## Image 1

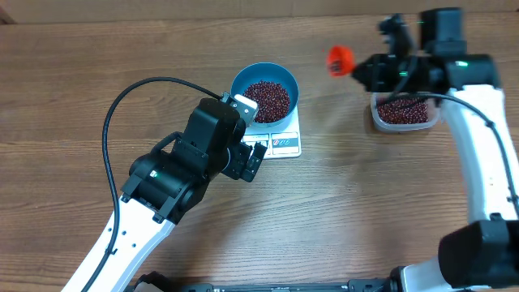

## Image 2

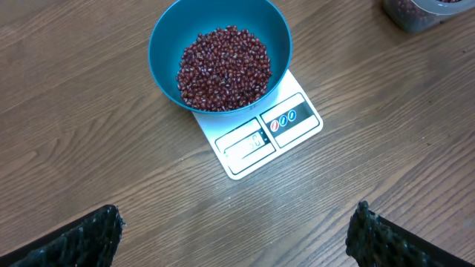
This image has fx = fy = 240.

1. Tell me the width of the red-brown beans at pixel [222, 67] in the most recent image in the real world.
Looks like 13.0 centimeters.
